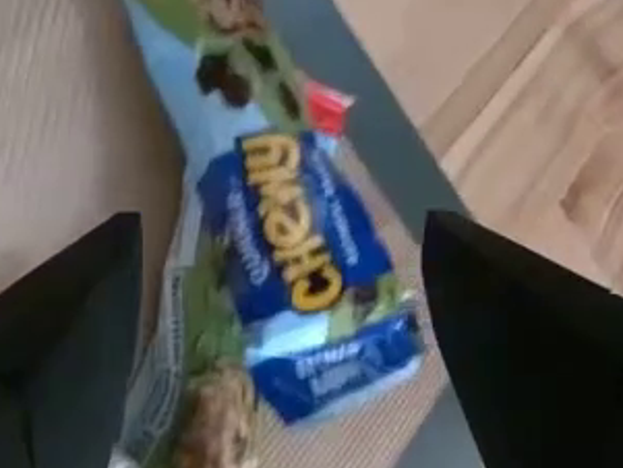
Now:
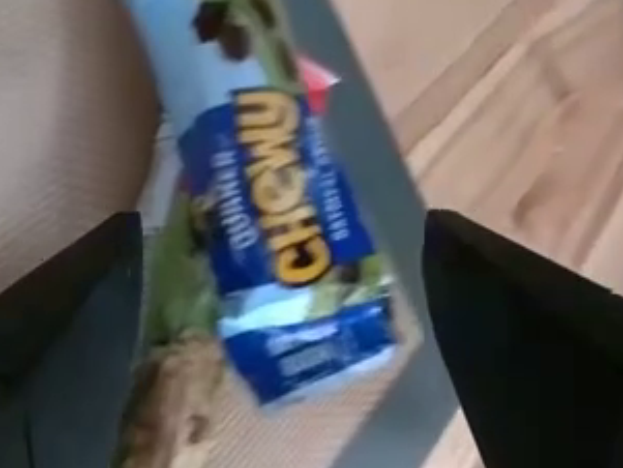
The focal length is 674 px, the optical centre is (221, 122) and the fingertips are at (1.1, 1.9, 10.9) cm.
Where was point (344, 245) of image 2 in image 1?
[355, 269]
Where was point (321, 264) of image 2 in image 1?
[335, 288]
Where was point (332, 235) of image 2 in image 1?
[345, 260]
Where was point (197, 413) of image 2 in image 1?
[239, 434]
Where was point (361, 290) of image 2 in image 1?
[379, 309]
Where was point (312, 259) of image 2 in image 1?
[326, 285]
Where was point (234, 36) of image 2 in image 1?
[236, 84]
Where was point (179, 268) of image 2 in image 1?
[208, 303]
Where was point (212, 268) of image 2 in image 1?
[234, 302]
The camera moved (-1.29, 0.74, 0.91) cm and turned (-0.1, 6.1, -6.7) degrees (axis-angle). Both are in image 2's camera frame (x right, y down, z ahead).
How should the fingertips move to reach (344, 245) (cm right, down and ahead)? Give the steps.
Match in image 1: (355, 269)
Lens distortion: small
Corrected for the turn = (355, 269) rotated by (0.1, -6.1, 6.7) degrees = (264, 276)
Parallax in x = 264 - 344 = -80 px
Pixels from centre = 264 - 221 = 43 px
Depth = (focal length * move right - pixels from centre * move ahead) / parallax = (674 * (-1.29) - 43 * 0.91) / (-80) = (-869.46 - 39.13) / (-80) = -908.59 / (-80) = 11.4 cm
Right of the camera = (x - centre x) * depth / focal length = (344 - 221) * 11.4 / 674 = 2.1 cm
Down from the camera = (y - centre y) * depth / focal length = (245 - 122) * 11.4 / 674 = 2.1 cm
From the fingertips = (right, down, depth) - fingertips = (2.1, 2.1, 11.4) - (1.1, 1.9, 10.9) = (1.0, 0.2, 0.5) cm
Between the fingers? yes
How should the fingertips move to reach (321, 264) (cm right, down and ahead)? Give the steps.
Match in image 1: (335, 288)
Lens distortion: small
Corrected for the turn = (335, 288) rotated by (0.1, -6.1, 6.7) degrees = (243, 293)
Parallax in x = 243 - 321 = -78 px
Pixels from centre = 243 - 221 = 22 px
Depth = (focal length * move right - pixels from centre * move ahead) / parallax = (674 * (-1.29) - 22 * 0.91) / (-78) = (-869.46 - 20.02) / (-78) = -889.48 / (-78) = 11.4 cm
Right of the camera = (x - centre x) * depth / focal length = (321 - 221) * 11.4 / 674 = 1.7 cm
Down from the camera = (y - centre y) * depth / focal length = (264 - 122) * 11.4 / 674 = 2.4 cm
From the fingertips = (right, down, depth) - fingertips = (1.7, 2.4, 11.4) - (1.1, 1.9, 10.9) = (0.6, 0.5, 0.5) cm
Between the fingers? yes
